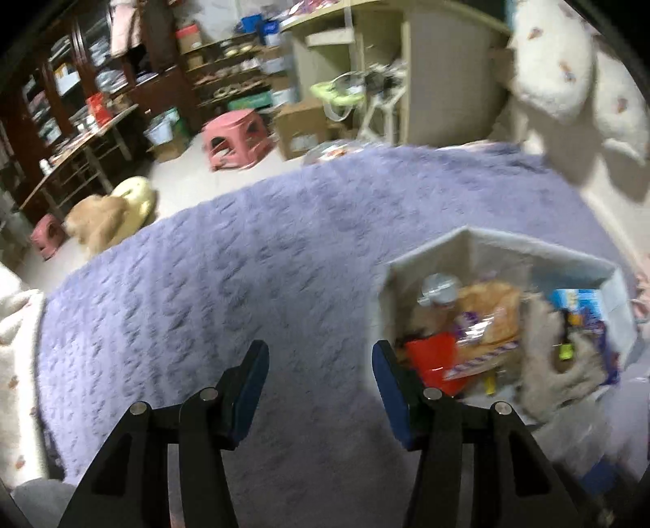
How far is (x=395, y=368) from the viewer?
0.091m

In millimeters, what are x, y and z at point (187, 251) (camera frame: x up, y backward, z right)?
(48, -335, -201)

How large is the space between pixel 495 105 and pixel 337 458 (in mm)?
849

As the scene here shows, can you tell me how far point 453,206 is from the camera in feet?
1.110

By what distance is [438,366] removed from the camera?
18.5 centimetres

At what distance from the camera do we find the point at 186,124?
4.861 feet

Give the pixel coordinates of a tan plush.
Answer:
[102, 219]

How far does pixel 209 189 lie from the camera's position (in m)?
1.073

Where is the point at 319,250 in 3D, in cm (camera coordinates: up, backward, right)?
(4.1, -31.1, -0.2)

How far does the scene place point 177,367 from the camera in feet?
0.803

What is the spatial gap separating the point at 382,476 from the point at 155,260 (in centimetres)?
41.4

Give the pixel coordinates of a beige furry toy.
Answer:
(549, 366)

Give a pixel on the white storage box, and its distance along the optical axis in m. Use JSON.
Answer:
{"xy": [467, 252], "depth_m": 0.215}

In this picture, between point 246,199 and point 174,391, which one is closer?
point 174,391

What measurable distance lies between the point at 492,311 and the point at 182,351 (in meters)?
0.324

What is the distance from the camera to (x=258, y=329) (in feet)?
0.863

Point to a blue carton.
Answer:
(581,309)

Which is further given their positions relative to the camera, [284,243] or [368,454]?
[284,243]

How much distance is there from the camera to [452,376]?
0.164m

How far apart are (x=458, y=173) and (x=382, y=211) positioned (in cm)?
19.5

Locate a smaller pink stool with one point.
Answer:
(49, 236)

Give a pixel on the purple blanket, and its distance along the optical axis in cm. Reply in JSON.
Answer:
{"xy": [244, 260], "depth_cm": 31.5}

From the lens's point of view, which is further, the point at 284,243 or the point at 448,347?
the point at 284,243
